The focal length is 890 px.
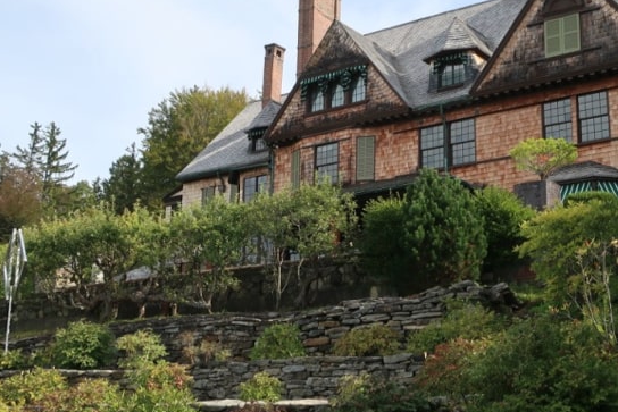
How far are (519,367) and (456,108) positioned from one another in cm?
1864

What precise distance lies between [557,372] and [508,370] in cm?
56

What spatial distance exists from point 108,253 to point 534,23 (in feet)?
43.9

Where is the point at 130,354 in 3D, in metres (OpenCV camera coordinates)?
(-3.57, 3.00, 18.42)

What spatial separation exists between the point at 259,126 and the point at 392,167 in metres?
7.99

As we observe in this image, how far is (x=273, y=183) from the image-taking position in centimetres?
3133

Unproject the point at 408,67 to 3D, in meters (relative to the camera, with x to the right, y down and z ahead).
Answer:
(3.43, -4.78, 30.54)

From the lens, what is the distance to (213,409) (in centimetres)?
1203

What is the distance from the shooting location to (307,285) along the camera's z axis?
22.1 metres

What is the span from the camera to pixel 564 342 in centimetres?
908

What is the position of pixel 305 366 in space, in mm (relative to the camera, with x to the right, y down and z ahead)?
(-55, 2644, 14755)

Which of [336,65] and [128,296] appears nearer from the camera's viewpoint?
[128,296]

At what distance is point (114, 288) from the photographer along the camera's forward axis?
79.6ft

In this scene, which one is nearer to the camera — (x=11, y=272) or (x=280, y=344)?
(x=280, y=344)

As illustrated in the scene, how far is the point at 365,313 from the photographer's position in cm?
1667

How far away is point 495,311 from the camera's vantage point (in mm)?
15370

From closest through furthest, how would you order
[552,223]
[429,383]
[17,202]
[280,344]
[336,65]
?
[429,383] < [552,223] < [280,344] < [336,65] < [17,202]

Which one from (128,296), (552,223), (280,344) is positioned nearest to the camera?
(552,223)

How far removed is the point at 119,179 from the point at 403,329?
130 feet

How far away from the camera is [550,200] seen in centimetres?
2239

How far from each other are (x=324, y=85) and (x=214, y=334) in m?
13.9

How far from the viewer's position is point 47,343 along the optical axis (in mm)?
20312

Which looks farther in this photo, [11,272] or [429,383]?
[11,272]
